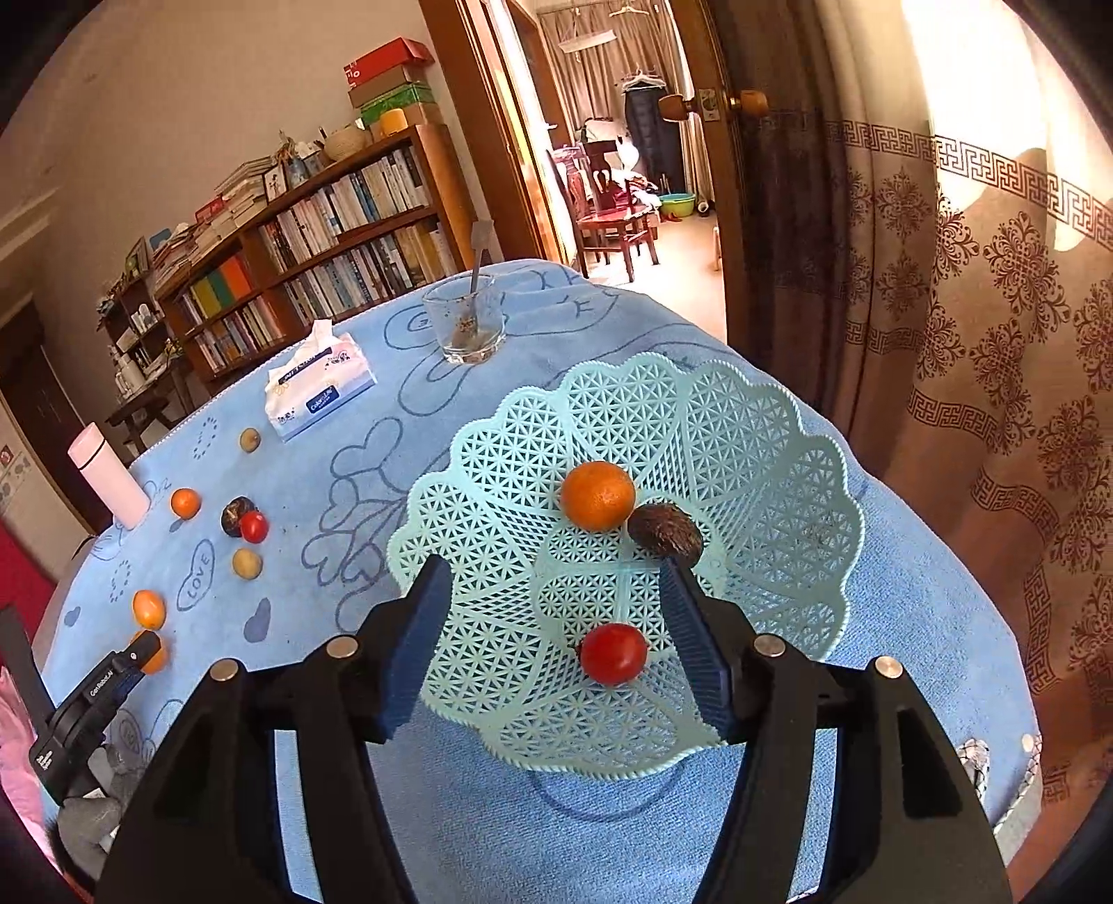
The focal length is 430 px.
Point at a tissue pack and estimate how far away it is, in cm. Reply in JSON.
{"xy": [326, 371], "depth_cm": 40.3}
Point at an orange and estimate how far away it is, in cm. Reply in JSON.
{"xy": [597, 491], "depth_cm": 21.5}
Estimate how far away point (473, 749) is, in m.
0.16
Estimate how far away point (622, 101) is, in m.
3.37
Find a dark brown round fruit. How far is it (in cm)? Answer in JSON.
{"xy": [659, 528], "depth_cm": 19.3}
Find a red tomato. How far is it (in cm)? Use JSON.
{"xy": [612, 651], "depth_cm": 16.3}
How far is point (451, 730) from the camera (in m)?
0.17
